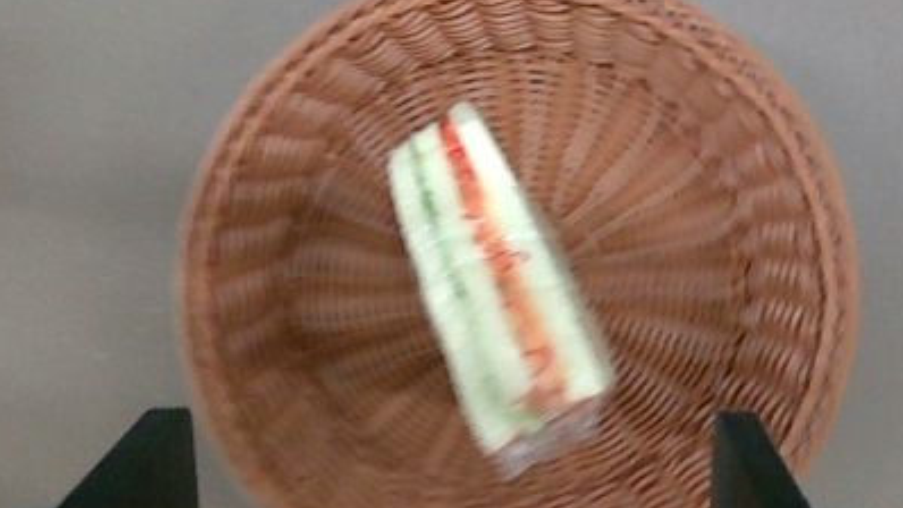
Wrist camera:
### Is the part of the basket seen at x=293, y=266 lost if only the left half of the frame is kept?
No

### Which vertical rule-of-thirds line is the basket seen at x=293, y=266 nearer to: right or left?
Left

